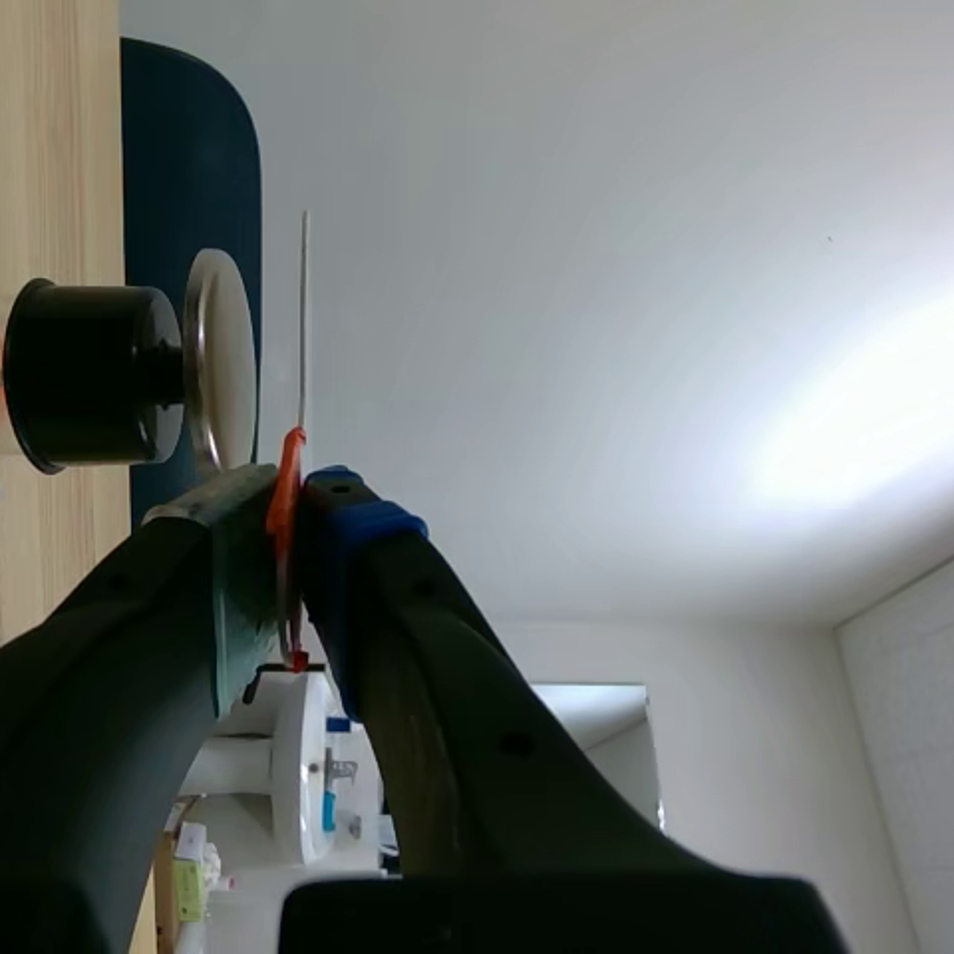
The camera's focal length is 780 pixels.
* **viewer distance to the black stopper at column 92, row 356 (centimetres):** 14.6
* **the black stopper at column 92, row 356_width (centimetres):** 3.3
